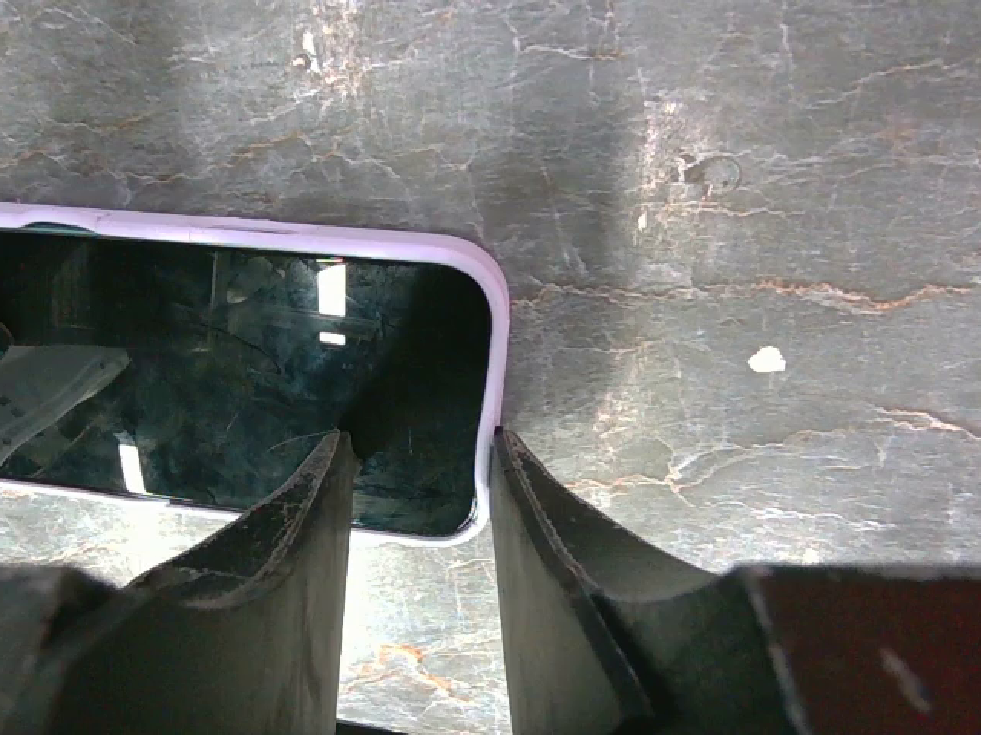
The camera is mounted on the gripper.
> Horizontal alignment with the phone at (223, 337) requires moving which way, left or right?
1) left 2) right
1
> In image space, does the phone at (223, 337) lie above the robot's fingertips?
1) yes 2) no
1
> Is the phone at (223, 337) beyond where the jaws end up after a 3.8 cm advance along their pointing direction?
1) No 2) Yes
1
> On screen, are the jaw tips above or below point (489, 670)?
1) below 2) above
2
